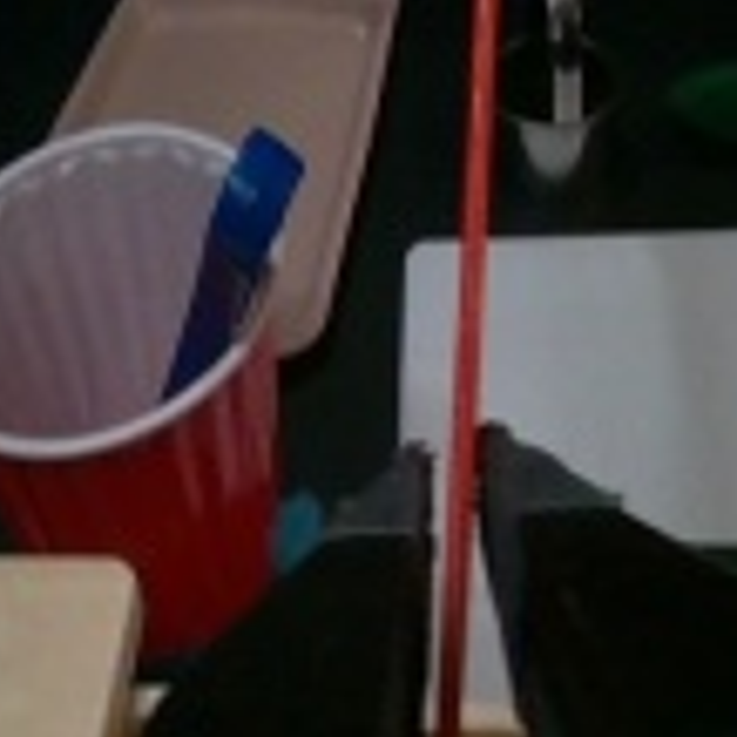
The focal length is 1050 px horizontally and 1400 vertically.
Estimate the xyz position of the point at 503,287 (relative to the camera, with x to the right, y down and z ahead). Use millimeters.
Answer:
(53, -24, 407)

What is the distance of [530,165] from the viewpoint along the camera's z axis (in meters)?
0.449

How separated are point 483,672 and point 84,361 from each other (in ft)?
0.443

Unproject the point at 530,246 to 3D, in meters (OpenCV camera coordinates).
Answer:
(0.066, -0.037, 0.421)

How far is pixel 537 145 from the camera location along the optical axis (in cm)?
44.1

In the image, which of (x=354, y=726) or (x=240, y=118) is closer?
(x=354, y=726)

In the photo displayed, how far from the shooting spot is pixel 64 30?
57.1 centimetres

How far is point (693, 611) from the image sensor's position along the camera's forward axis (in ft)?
0.287

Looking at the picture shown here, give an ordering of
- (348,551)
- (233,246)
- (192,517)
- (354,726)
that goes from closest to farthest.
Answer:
(354,726), (348,551), (233,246), (192,517)

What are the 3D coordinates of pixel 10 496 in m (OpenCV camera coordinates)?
(-0.083, 0.022, 0.248)

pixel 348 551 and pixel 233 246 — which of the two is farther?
pixel 233 246

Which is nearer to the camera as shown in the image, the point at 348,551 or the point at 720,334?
the point at 348,551

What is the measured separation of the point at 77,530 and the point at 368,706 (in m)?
0.181

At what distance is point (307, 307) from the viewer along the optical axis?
40.3 cm

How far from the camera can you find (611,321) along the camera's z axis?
390mm

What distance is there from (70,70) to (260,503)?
31.5 cm

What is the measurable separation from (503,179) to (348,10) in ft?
0.468

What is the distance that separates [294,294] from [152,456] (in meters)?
0.178

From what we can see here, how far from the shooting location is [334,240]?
0.426m

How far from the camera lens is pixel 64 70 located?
1.786 ft

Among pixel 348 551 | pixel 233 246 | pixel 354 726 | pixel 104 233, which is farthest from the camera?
pixel 104 233

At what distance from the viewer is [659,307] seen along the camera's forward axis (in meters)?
0.392

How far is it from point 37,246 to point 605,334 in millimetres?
203
